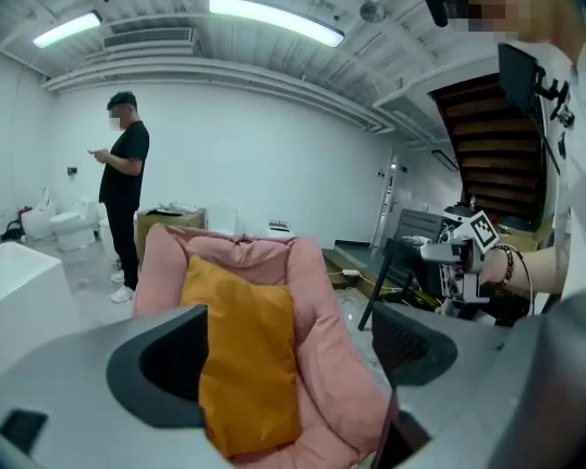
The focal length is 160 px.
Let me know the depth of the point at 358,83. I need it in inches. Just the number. 70.2
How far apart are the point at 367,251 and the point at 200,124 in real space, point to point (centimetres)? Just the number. 346.4
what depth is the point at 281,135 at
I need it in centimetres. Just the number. 222.9
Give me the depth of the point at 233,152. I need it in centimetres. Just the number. 210.0
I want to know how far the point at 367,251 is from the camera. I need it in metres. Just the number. 2.970
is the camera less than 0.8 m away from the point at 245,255 Yep.
